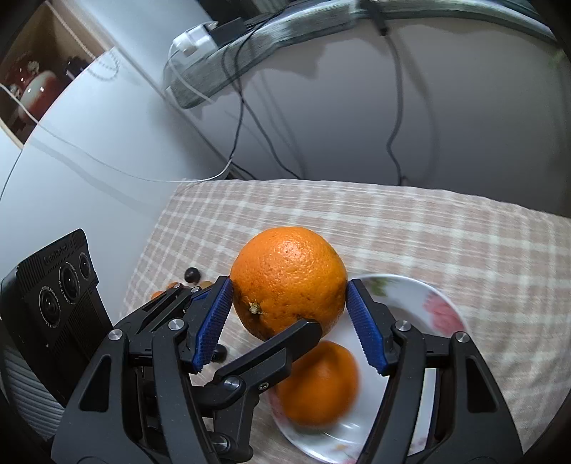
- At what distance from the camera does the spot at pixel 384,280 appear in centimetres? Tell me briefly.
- About 16.3 centimetres from the camera.
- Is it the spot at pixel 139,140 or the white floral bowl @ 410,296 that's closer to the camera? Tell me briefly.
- The white floral bowl @ 410,296 is nearer the lens.
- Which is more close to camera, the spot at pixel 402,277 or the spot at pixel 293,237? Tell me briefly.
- The spot at pixel 293,237 is closer.
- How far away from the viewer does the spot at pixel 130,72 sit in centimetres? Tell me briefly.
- About 31.4 centimetres.
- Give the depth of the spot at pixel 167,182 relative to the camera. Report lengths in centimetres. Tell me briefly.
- Its depth is about 47.7 centimetres.
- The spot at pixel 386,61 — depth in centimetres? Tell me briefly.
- I'd estimate 20.9 centimetres.
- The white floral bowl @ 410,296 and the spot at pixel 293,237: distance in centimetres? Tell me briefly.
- It's about 11.4 centimetres.
